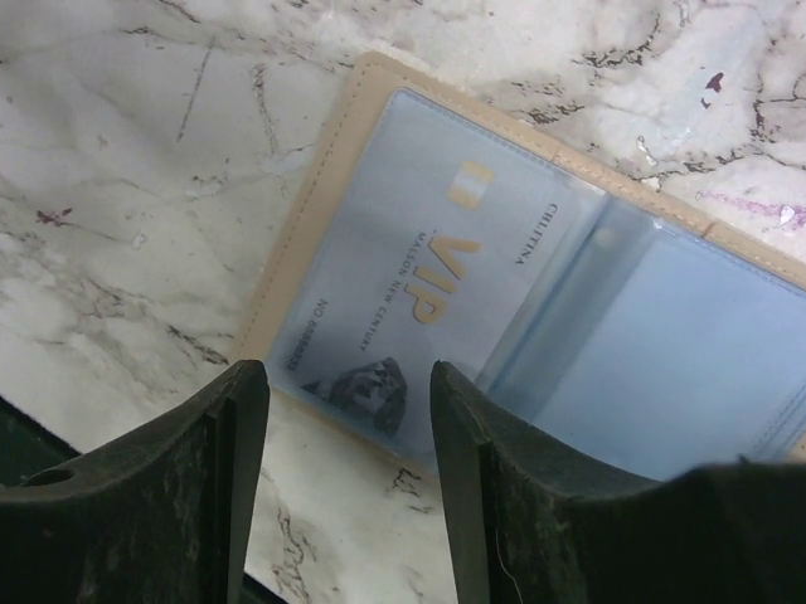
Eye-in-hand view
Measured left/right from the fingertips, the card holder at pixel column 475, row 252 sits 0.04 metres right.
